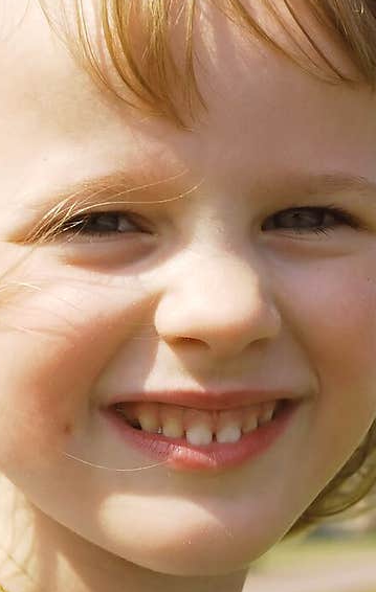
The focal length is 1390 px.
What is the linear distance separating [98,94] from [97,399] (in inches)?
11.9

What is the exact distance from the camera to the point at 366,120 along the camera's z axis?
151 cm

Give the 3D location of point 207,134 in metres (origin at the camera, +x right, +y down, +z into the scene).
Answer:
(0.02, -0.16, 1.36)

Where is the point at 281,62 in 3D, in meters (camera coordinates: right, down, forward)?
(0.09, -0.23, 1.40)

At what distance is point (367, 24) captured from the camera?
1.51 metres

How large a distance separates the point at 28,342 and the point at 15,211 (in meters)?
0.13

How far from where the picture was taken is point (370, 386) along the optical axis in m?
1.51

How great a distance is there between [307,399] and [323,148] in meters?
0.27

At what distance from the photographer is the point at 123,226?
1381 mm

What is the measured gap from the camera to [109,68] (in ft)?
4.47

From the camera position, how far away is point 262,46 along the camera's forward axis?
54.9 inches

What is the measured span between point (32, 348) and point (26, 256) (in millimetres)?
92

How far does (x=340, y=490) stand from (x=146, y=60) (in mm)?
1032

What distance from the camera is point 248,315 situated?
1332 mm

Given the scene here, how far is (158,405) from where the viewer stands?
55.2 inches

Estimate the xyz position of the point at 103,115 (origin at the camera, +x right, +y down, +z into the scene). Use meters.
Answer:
(-0.08, -0.18, 1.36)

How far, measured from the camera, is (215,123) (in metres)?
1.36

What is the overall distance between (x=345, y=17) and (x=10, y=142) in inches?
14.9
